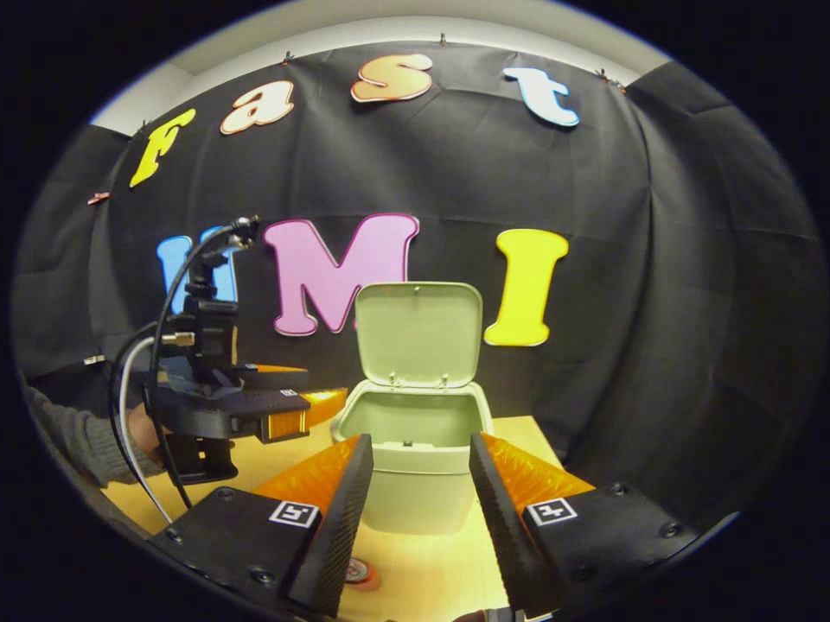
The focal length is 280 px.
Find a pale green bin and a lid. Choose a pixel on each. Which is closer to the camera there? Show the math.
Pale green bin: pixel (416, 403), depth ≈ 47.1 cm
Lid: pixel (420, 320), depth ≈ 42.4 cm
Compare the depths: 42.4 < 47.1
Answer: lid
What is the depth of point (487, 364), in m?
0.652
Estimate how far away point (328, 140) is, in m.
0.472
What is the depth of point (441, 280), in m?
0.573
